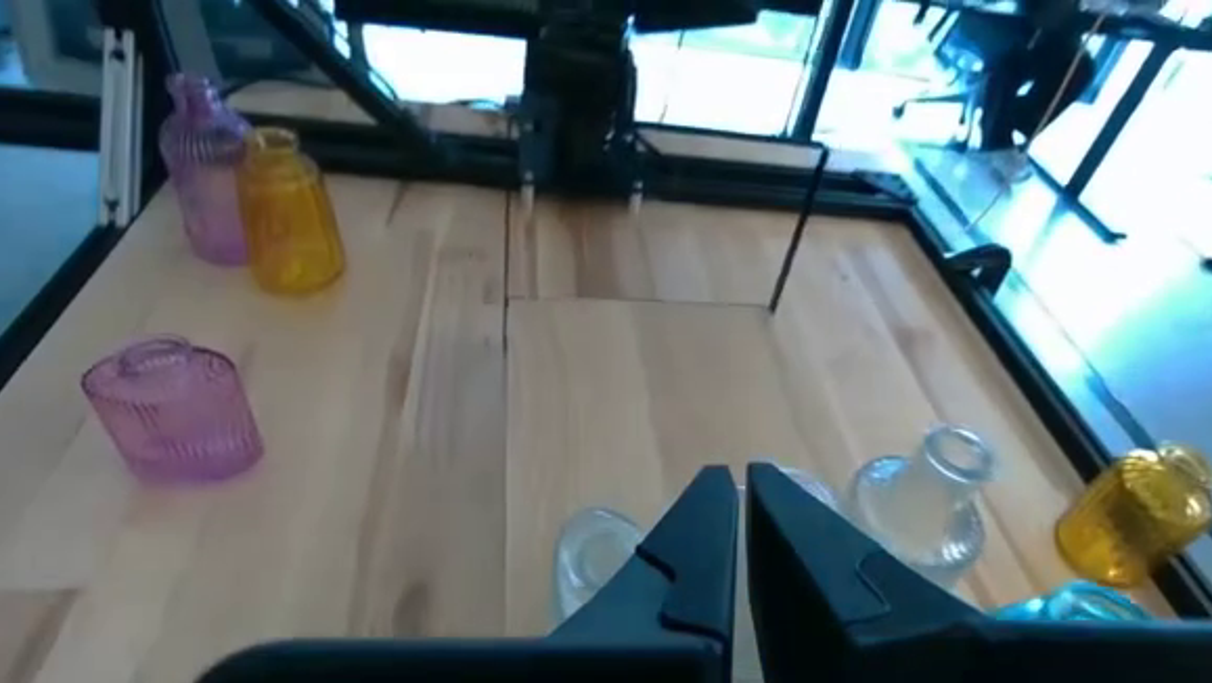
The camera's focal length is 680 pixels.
Operator: Which side of centre, left or right, is the only one the ribbed pink vase at pixel (166, 386) is absent from?
Robot: Right
Operator: If the items were numbered upward starting from the bottom of the picture, which of the ribbed pink vase at pixel (166, 386) or the small amber vase at pixel (296, 258) gets the smaller number?
Robot: The ribbed pink vase
Operator: Compared with the ribbed pink vase at pixel (166, 386), does the small amber vase at pixel (296, 258) have more room between it and the photo's top edge?
Robot: No
